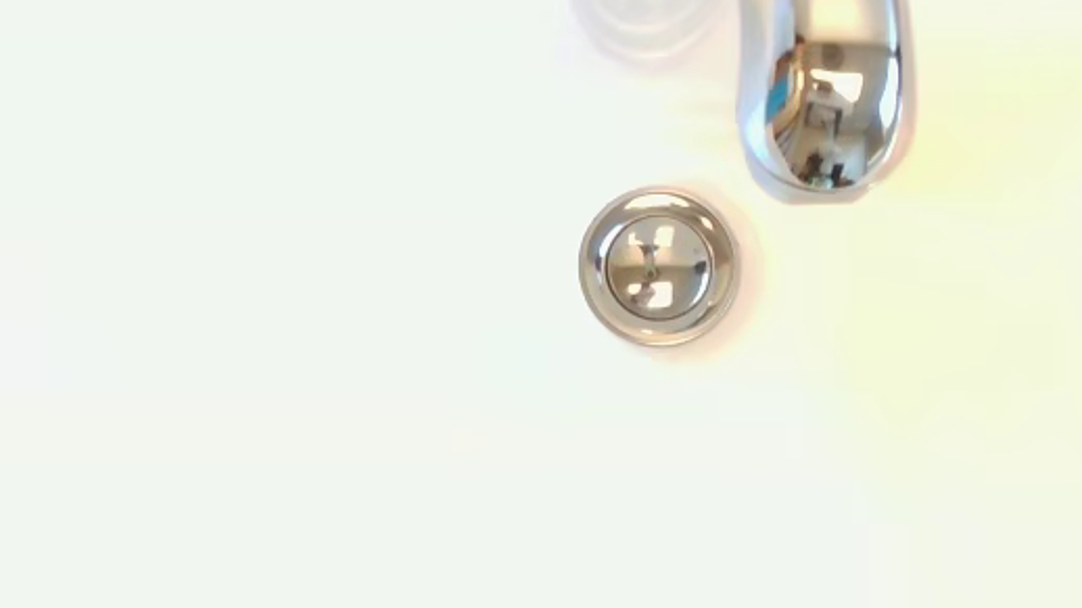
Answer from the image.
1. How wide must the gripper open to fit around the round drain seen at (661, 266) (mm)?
It's about 57 mm across.
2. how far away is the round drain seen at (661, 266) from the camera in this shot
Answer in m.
It's about 0.452 m away.
